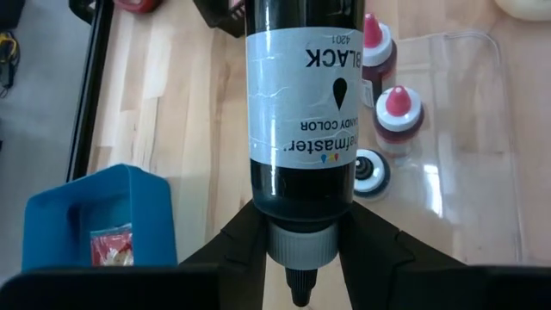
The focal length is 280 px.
Q: How far into the scene is the spot at x=17, y=201, counting from the camera?
A: Roughly 1.958 m.
Q: How far into the scene is the spot at x=195, y=76, counting from the camera?
A: Roughly 0.379 m.
Q: How far into the scene is the black food-colouring bottle near x=300, y=112, counting from the camera?
A: Roughly 0.073 m.
